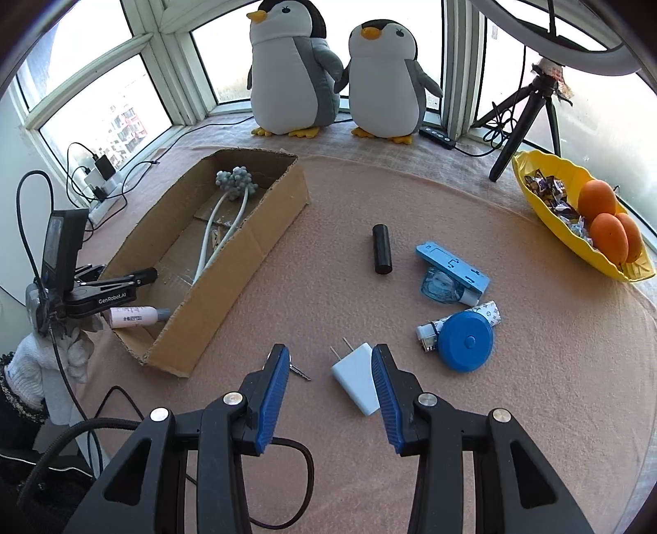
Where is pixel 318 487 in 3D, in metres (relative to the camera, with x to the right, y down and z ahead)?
(-0.009, 0.171, 0.143)

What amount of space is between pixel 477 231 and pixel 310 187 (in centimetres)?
21.8

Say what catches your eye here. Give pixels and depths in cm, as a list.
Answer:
- small white bottle (137, 316): 19.7 cm
- black cylinder (382, 249): 24.1 cm
- white charger (355, 380): 17.0 cm
- blue disc (464, 339): 17.5 cm
- blue case (452, 269): 21.2 cm
- box (246, 230): 22.1 cm

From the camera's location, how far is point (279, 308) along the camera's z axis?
237mm

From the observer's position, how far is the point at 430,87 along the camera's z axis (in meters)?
0.285

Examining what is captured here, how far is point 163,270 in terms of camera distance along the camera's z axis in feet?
0.932

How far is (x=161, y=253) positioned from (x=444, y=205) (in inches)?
14.87

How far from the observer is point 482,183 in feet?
0.989

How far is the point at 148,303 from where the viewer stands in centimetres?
25.8

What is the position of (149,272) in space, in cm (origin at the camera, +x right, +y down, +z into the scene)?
(-22.4, 0.2, 26.2)

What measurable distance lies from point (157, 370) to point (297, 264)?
19.7cm

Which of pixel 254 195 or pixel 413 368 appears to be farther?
pixel 254 195

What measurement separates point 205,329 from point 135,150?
69.4cm

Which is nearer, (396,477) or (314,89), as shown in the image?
(396,477)

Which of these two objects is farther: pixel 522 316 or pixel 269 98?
pixel 269 98

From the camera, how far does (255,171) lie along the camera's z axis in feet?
1.049

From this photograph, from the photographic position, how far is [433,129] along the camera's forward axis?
379mm

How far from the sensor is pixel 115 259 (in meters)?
0.238
